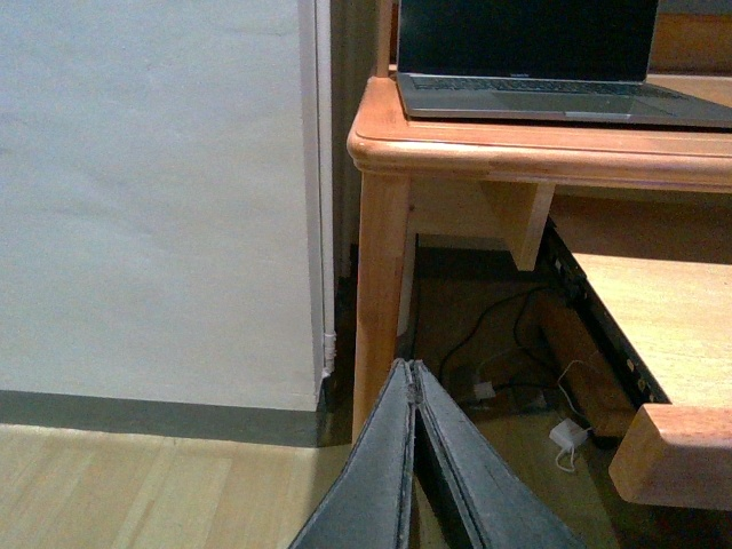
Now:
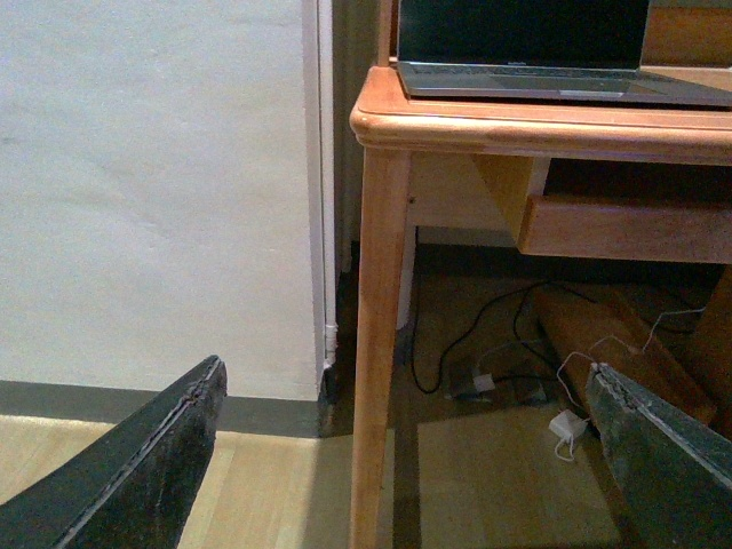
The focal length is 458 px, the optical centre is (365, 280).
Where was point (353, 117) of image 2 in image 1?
[351, 141]
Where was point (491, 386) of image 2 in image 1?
[491, 393]
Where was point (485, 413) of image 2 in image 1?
[485, 422]
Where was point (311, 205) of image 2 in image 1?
[309, 216]
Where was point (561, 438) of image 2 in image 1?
[561, 448]
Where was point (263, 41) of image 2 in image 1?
[259, 51]
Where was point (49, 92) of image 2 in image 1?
[41, 102]
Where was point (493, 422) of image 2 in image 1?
[493, 431]
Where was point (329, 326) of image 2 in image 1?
[328, 335]
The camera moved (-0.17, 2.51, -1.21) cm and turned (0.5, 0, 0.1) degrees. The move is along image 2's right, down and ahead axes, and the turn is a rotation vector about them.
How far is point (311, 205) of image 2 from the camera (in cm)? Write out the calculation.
In image 1: (309, 216)
Lens distortion: small
Without the rotation = (309, 216) rotated by (-0.5, 0, -0.1) degrees = (309, 220)
Disparity in y = 220 - 205 = 15 px
Pixels from centre = 220 - 280 = -60 px
Depth = (focal length * move down - pixels from centre * move ahead) / disparity = (458 * 2.51 - (-60) * (-1.21)) / 15 = (1149.58 - 72.6) / 15 = 1076.98 / 15 = 71.8 cm
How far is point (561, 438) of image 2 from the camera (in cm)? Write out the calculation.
In image 1: (561, 448)
Lens distortion: small
Without the rotation = (561, 448) rotated by (-0.5, 0, -0.1) degrees = (562, 452)
Disparity in y = 452 - 438 = 14 px
Pixels from centre = 452 - 280 = 172 px
Depth = (focal length * move down - pixels from centre * move ahead) / disparity = (458 * 2.51 - 172 * (-1.21)) / 14 = (1149.58 - (-208.12)) / 14 = 1357.7 / 14 = 97.0 cm
